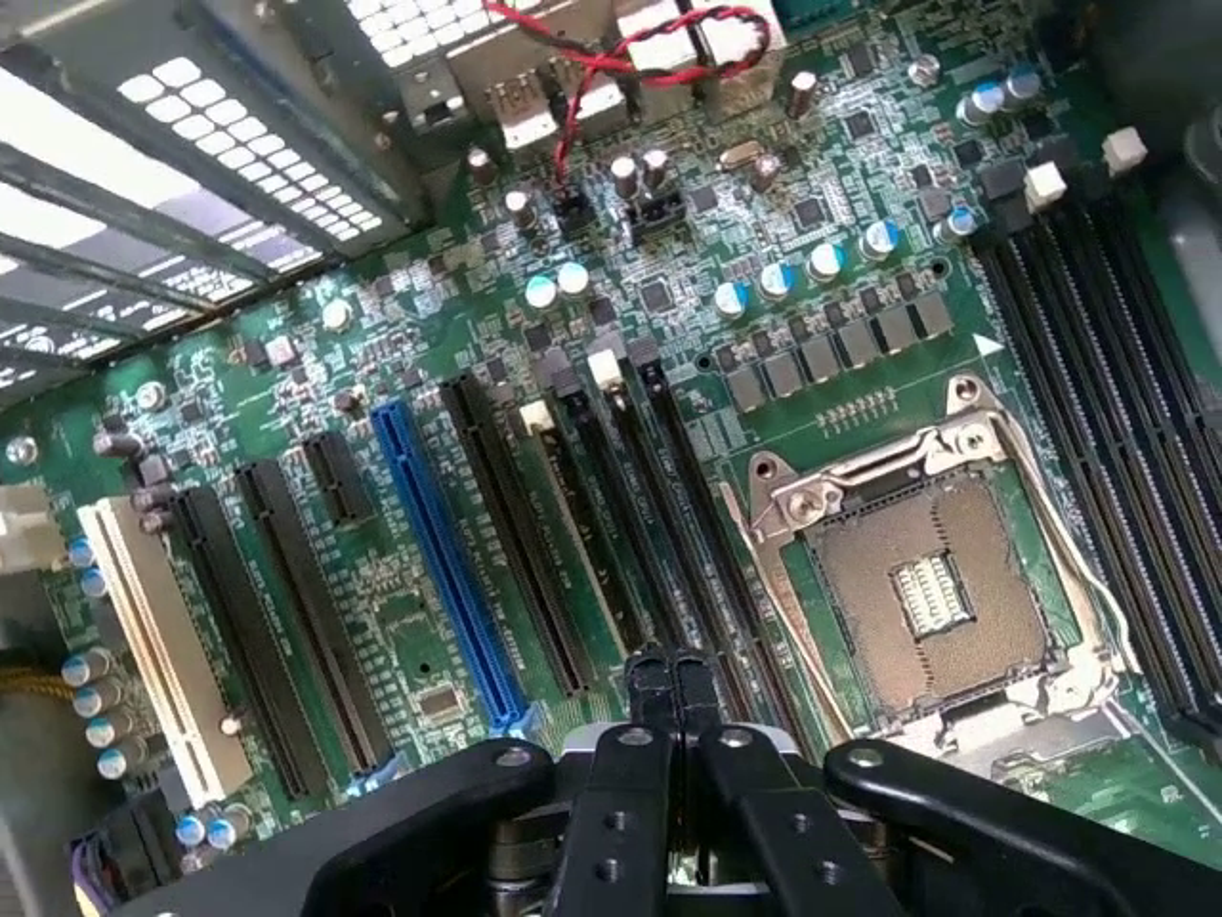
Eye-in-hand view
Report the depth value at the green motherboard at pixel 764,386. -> 19.9 cm
